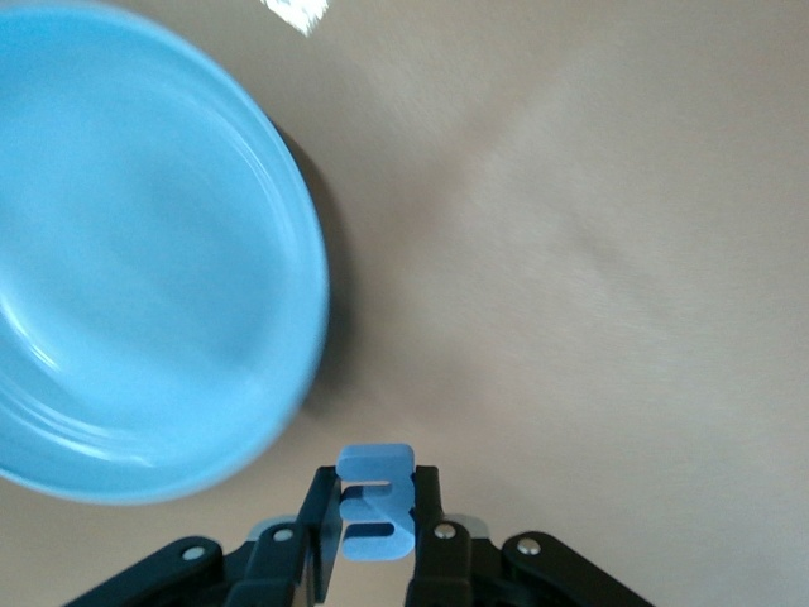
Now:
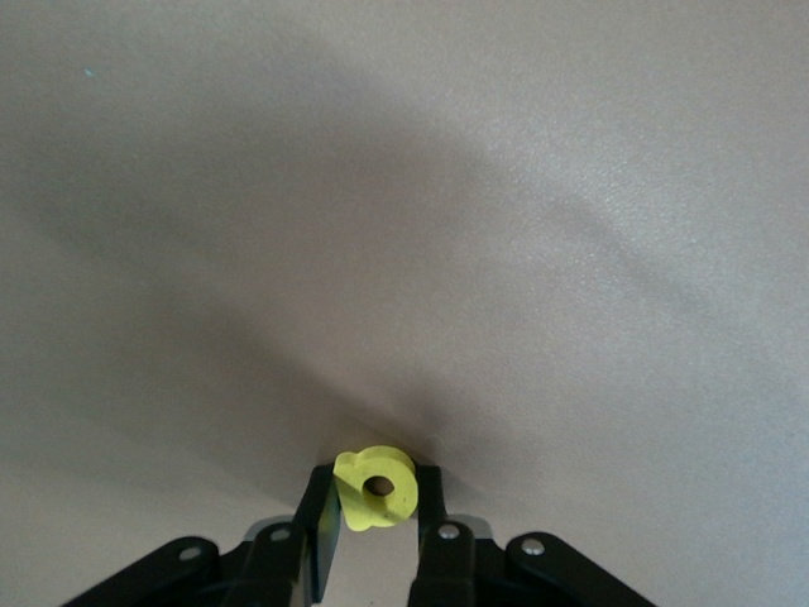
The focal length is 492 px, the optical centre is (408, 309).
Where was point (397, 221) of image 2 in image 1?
[555, 533]
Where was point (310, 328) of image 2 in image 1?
hidden
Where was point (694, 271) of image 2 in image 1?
[722, 588]
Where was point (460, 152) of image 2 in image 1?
[599, 505]
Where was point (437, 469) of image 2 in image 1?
on the gripper
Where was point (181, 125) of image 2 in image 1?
[448, 466]
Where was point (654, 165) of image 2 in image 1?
[707, 529]
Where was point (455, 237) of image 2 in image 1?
[586, 546]
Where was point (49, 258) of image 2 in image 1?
hidden
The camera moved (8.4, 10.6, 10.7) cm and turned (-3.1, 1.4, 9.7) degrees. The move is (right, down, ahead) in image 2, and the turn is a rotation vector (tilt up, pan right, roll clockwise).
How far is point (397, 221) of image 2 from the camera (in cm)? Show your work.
Match in image 1: (555, 533)
Lens distortion: small
Corrected for the turn = (555, 533) rotated by (3.1, -1.4, -9.7) degrees = (571, 474)
Disparity in y = 474 - 221 = 253 px
Pixels from centre = 474 - 309 = 165 px
Depth = (focal length * move down - pixels from centre * move ahead) / disparity = (492 * 10.6 - 165 * 10.7) / 253 = (5215.2 - 1765.5) / 253 = 3449.7 / 253 = 13.6 cm
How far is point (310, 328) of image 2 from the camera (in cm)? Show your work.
Match in image 1: hidden, so can't triangulate
Depth ≈ 14.2 cm
